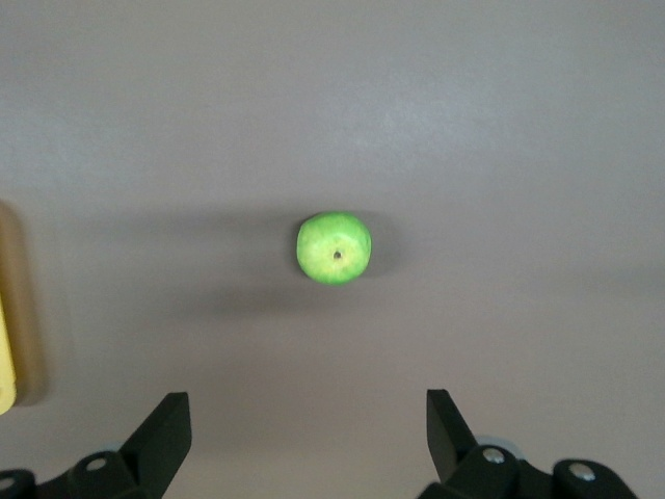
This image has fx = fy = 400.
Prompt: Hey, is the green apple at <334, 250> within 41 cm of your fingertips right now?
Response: yes

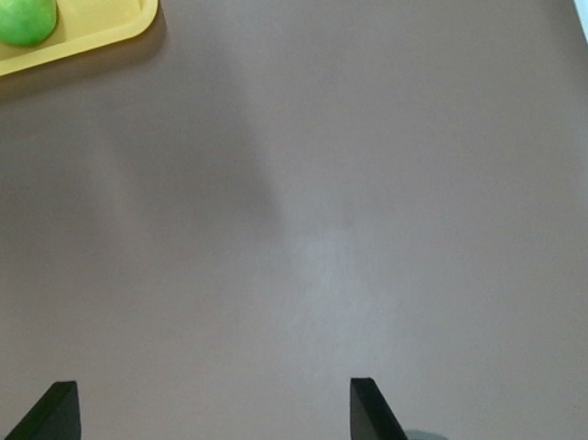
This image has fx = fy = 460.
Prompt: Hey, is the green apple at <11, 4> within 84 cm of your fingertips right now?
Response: yes

